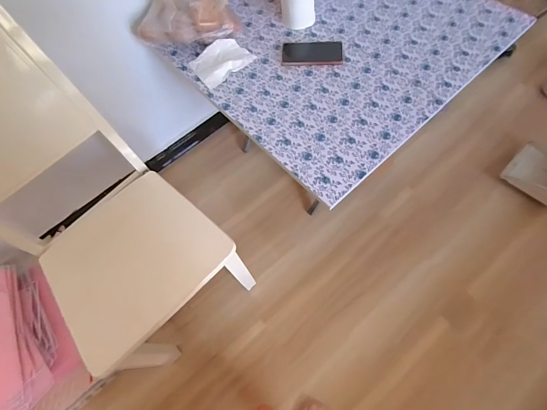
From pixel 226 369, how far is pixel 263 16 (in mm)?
1179

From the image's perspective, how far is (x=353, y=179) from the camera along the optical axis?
0.685 metres

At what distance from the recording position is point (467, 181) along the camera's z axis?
4.489ft

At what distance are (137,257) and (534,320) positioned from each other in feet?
4.577

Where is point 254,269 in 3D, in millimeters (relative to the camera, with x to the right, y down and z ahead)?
(-76, 253, 1201)

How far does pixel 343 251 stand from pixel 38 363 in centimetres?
108.6

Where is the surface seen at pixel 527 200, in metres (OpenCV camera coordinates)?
(1.048, -0.019, 1.272)

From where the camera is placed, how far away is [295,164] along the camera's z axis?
71.6cm

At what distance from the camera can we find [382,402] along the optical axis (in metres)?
1.043

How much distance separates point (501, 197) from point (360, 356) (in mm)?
887

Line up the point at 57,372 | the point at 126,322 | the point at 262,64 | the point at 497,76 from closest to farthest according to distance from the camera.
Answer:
1. the point at 126,322
2. the point at 262,64
3. the point at 57,372
4. the point at 497,76

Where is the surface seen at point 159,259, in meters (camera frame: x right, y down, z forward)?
(-0.312, 0.150, 0.842)

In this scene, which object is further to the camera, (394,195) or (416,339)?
(394,195)

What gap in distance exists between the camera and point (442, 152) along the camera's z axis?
1.430m

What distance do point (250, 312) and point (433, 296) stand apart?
70.7 centimetres

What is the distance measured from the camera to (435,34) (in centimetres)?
86.7

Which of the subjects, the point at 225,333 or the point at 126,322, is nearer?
the point at 126,322

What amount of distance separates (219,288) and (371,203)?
2.361 feet

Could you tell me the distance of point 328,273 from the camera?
3.890 ft

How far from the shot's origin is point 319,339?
1.106 m

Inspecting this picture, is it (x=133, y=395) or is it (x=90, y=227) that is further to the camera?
(x=133, y=395)

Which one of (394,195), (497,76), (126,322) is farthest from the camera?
(497,76)

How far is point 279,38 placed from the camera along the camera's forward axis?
906 mm
